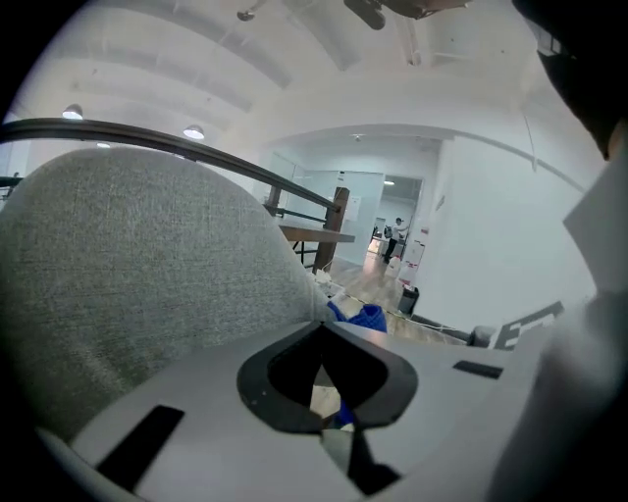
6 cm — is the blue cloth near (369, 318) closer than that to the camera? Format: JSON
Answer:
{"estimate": false}
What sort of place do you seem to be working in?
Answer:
An indoor office or workspace
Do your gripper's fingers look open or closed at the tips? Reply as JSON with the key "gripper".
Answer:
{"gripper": "closed"}
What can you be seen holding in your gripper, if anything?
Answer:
Nothing visible
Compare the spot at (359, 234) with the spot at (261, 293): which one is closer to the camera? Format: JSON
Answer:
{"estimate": "spot at (261, 293)"}
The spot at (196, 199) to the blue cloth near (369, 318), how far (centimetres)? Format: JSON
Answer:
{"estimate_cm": 18.8}
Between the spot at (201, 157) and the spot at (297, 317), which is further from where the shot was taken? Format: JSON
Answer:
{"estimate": "spot at (201, 157)"}
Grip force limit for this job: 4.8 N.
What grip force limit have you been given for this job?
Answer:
My grip force limit is 4.8 N.
